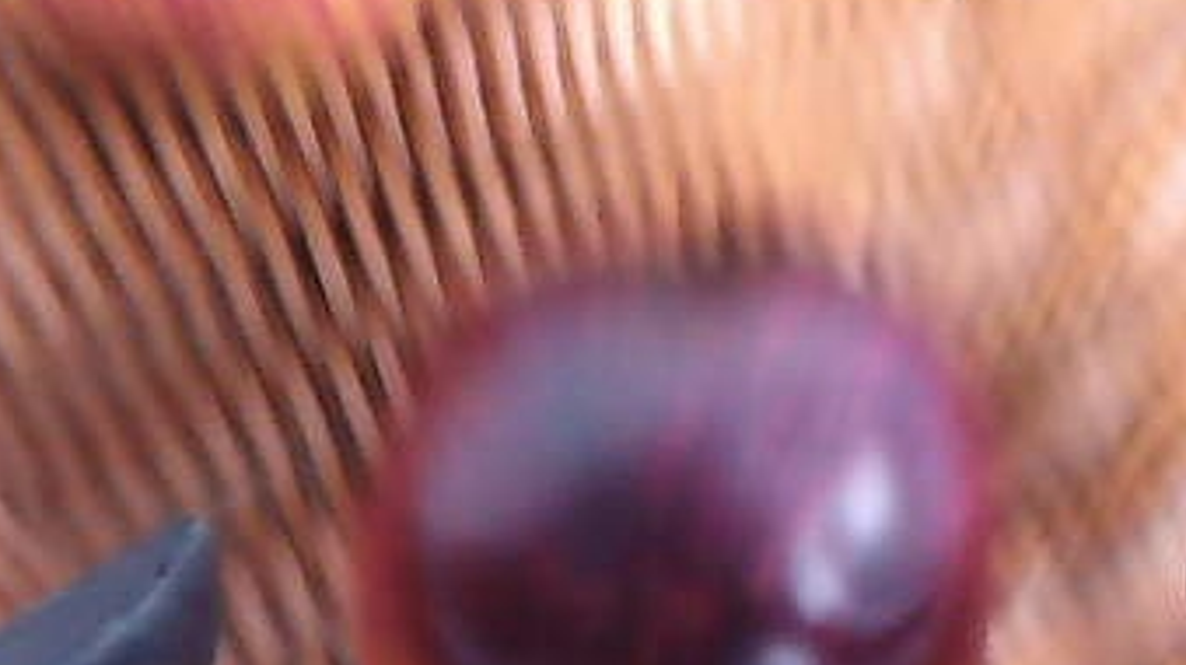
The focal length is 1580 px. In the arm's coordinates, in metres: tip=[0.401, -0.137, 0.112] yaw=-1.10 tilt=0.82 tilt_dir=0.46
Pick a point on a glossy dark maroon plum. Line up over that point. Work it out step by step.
Glossy dark maroon plum: at (673, 540)
Going straight down, the gripper lands at: (724, 575)
Error right in the picture: about -0.004 m
Error up in the picture: about 0.002 m
Picture right, in the arm's axes = (cos(yaw), sin(yaw)) = (cos(-1.10), sin(-1.10)) = (0.454, -0.891)
Picture up, in the arm's axes = (-sin(yaw), cos(yaw)) = (0.891, 0.454)
Move = error right * picture right + error up * picture up = -0.004 * (0.454, -0.891) + 0.002 * (0.891, 0.454) = (0.000, 0.004) m
Target = tip + move = (0.401, -0.137) + (0.000, 0.004) = (0.401, -0.133) m
Distance to move = sqrt(0.000^2 + 0.004^2) = 0.004 m
Already lined up (within 0.02 m)? 0.004 < 0.02, so yes
